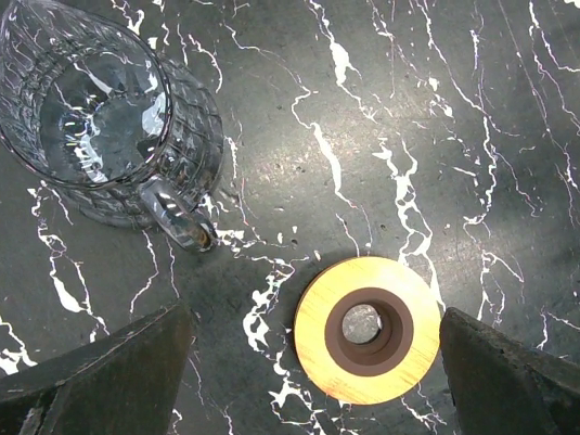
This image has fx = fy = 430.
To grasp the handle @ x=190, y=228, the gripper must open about 16 millimeters.
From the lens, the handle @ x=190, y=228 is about 211 millimeters away.
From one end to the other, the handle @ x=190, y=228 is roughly 50 millimeters.
